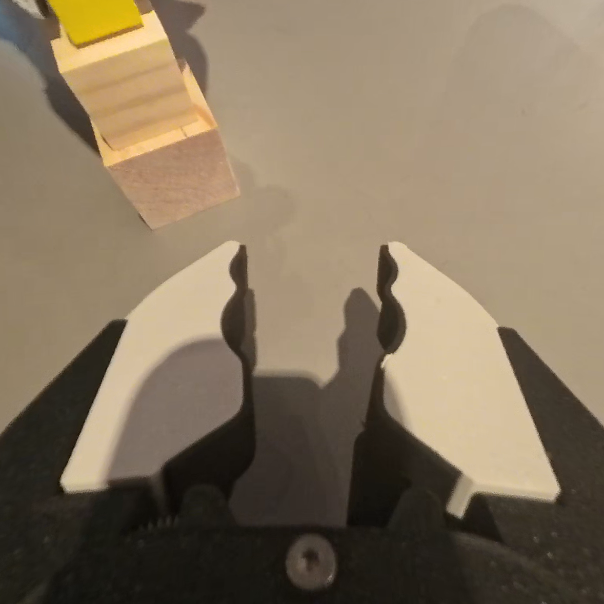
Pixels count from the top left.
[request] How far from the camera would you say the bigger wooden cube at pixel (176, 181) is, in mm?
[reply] 195 millimeters
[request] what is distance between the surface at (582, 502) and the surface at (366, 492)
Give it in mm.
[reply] 115 millimeters
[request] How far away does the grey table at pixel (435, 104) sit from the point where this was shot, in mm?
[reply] 239 millimeters
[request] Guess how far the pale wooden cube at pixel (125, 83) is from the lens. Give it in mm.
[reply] 152 millimeters
